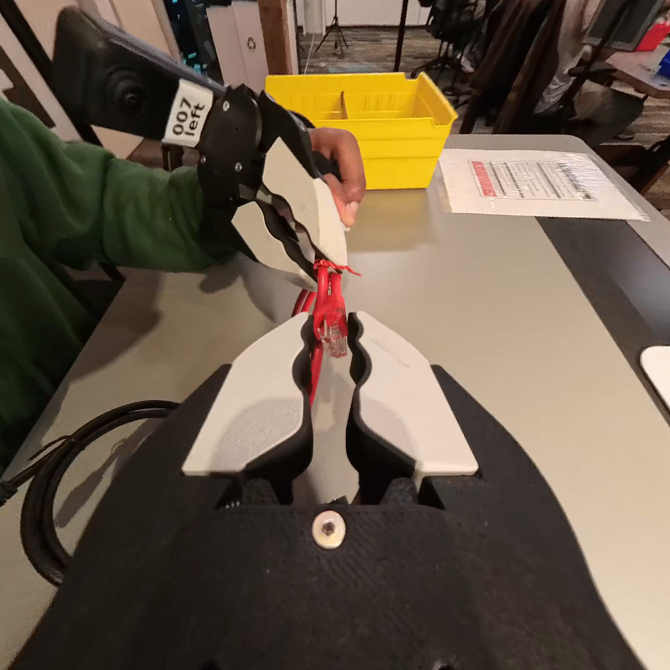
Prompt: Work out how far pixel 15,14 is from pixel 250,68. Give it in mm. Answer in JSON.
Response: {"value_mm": 3482}

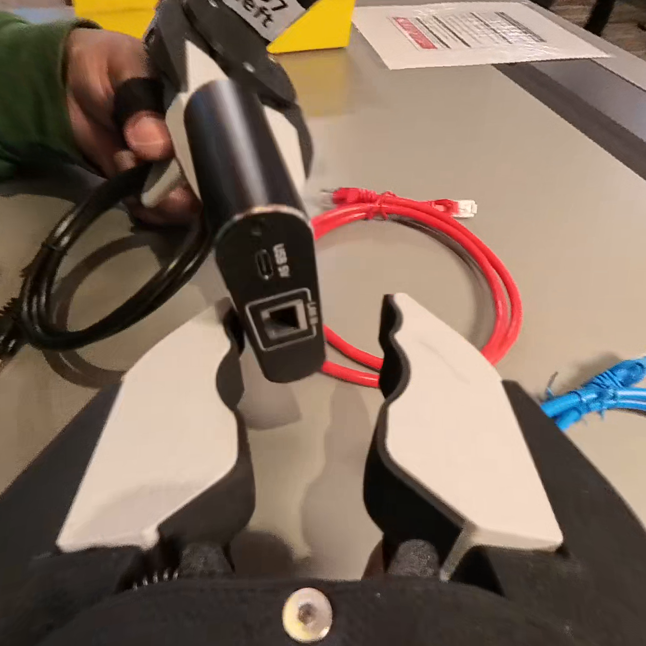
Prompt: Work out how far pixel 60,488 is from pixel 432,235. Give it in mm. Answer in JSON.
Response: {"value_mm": 266}

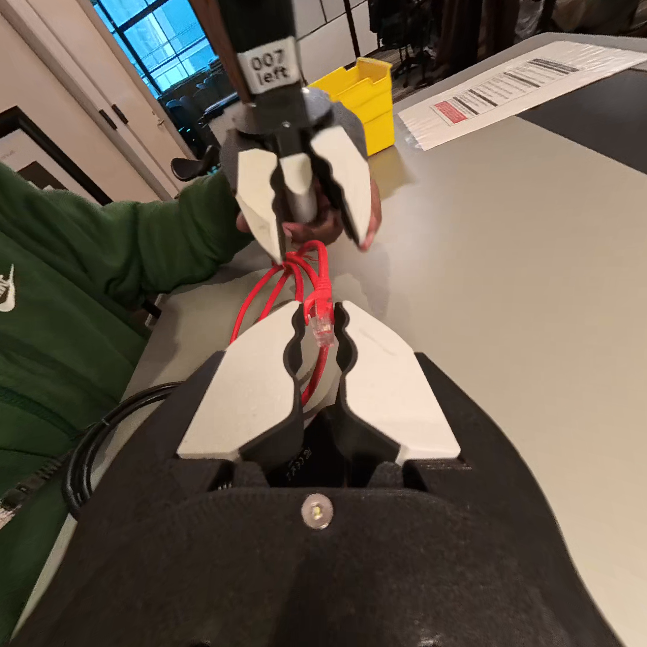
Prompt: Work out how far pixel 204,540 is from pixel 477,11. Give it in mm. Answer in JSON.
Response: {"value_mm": 2530}

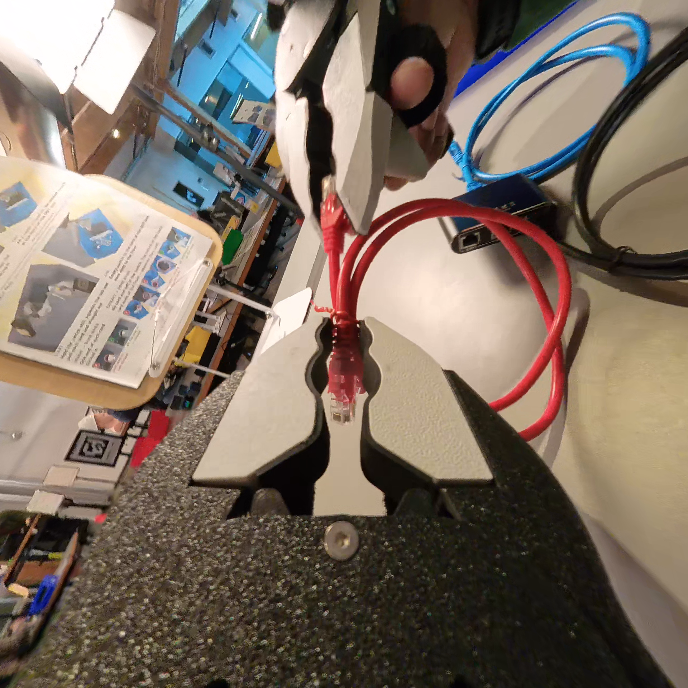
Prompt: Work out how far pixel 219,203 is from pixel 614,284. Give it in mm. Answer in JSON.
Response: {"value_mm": 3305}

